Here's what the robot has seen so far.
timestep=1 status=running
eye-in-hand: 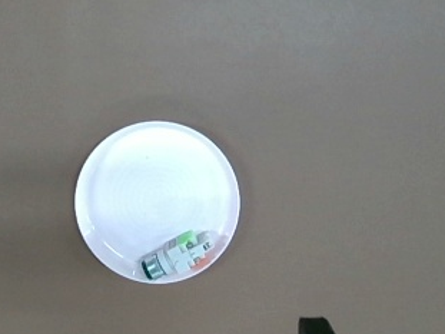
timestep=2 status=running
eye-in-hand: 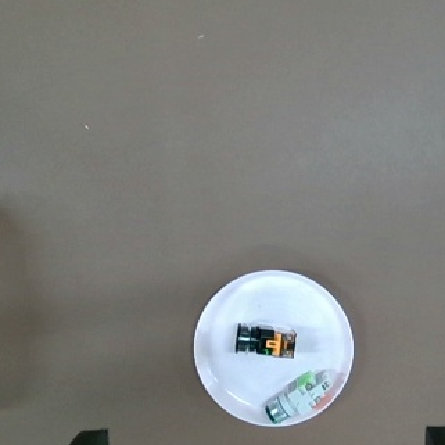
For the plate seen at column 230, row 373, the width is 185 mm.
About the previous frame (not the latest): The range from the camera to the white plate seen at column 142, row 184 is 631 mm.
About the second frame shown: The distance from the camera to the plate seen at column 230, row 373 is 635 mm.
